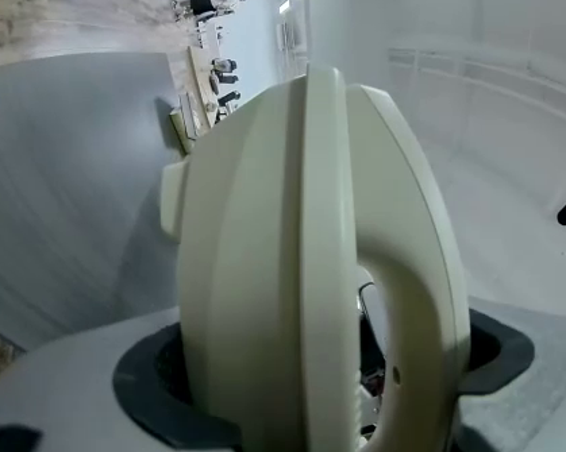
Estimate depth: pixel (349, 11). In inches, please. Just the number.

69

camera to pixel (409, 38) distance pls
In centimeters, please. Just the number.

168

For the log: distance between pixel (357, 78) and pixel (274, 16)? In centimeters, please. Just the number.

503

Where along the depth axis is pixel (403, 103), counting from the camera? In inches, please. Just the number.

100

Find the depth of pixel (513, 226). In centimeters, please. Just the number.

155

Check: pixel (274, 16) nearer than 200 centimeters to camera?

No.

